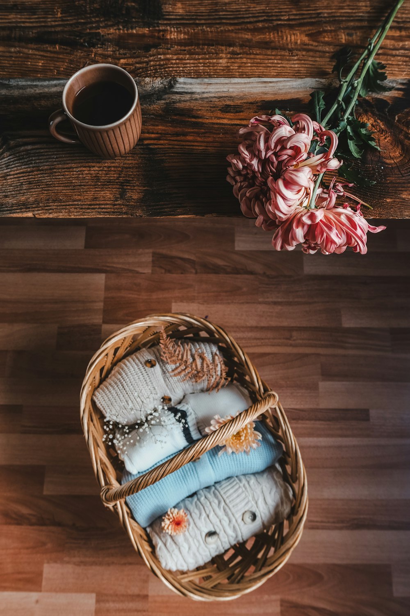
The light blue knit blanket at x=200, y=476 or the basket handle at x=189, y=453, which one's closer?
basket handle
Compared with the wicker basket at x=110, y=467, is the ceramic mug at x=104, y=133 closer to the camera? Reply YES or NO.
YES
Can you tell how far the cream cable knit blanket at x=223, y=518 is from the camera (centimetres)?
92.7
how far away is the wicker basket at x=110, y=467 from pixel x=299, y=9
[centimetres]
70.0
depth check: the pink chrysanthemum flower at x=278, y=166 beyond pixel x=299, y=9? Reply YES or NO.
NO
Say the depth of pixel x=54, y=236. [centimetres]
121.6
